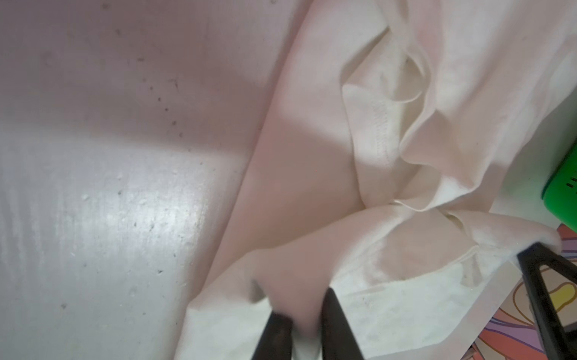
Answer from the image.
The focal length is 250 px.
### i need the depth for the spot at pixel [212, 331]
0.142 meters

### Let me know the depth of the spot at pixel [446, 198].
0.126 meters

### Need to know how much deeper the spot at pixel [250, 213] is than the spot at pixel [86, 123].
0.040 meters

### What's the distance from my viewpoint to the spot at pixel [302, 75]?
0.100 meters

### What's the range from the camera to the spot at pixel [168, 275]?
0.128 meters

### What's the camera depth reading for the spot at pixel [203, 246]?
0.127 meters

